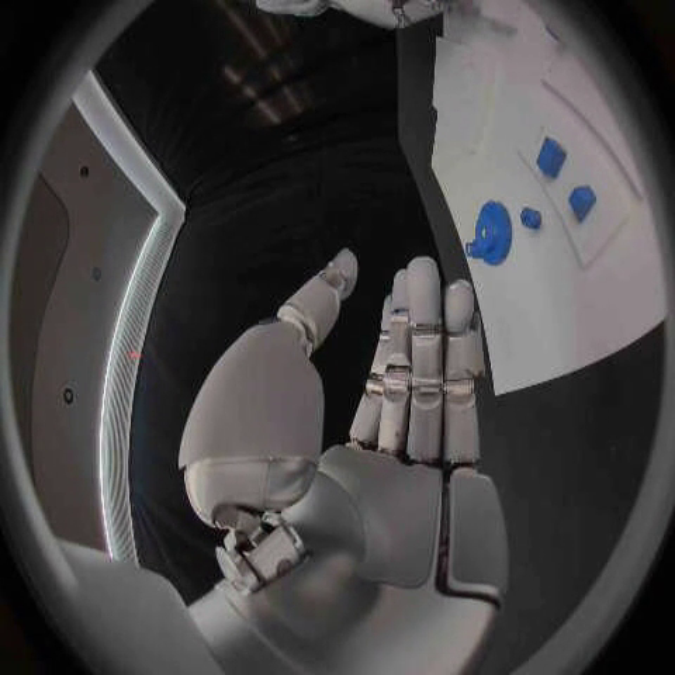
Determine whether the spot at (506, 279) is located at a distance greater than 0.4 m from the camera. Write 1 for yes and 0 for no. 0
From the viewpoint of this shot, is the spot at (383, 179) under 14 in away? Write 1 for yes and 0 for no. 0
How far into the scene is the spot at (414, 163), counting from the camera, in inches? The spot at (414, 163) sits about 18.8 in away.
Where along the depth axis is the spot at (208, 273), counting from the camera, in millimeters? 1023 mm, roughly.
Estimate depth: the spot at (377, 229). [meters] Estimated at 0.803 m.
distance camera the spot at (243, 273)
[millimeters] 957 mm from the camera.
